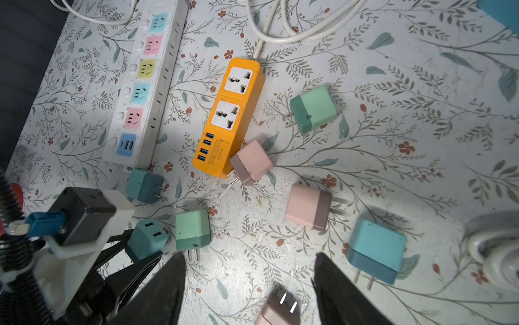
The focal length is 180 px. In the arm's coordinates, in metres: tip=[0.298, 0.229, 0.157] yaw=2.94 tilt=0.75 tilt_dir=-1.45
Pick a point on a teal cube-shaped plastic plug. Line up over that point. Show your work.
Teal cube-shaped plastic plug: at (193, 234)
Going straight down, the gripper lands at: (284, 231)
Offset right in the image ~ -0.116 m
Offset up in the image ~ -0.005 m
Image right, in the arm's axes = (cos(yaw), sin(yaw)) = (cos(2.94), sin(2.94)) = (-0.980, 0.200)
Image up, in the arm's axes = (-sin(yaw), cos(yaw)) = (-0.200, -0.980)
Move = offset right * image right + offset up * image up = -0.116 * (-0.980, 0.200) + (-0.005) * (-0.200, -0.980) = (0.115, -0.018) m
Goal = tip + move = (0.298, 0.229) + (0.115, -0.018) = (0.413, 0.211) m
Length of the move = sqrt(0.115**2 + (-0.018)**2) = 0.116 m
Lined up already (within 0.02 m)? 0.116 >= 0.02, so no
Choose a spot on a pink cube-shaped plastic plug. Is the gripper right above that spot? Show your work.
Pink cube-shaped plastic plug: at (251, 163)
Going straight down, the gripper lands at: (284, 231)
Offset right in the image ~ -0.036 m
Offset up in the image ~ 0.078 m
Image right, in the arm's axes = (cos(yaw), sin(yaw)) = (cos(2.94), sin(2.94)) = (-0.980, 0.200)
Image up, in the arm's axes = (-sin(yaw), cos(yaw)) = (-0.200, -0.980)
Move = offset right * image right + offset up * image up = -0.036 * (-0.980, 0.200) + 0.078 * (-0.200, -0.980) = (0.020, -0.084) m
Goal = tip + move = (0.298, 0.229) + (0.020, -0.084) = (0.318, 0.145) m
Length of the move = sqrt(0.020**2 + (-0.084)**2) = 0.086 m
Lined up (within 0.02 m)? 0.086 >= 0.02, so no
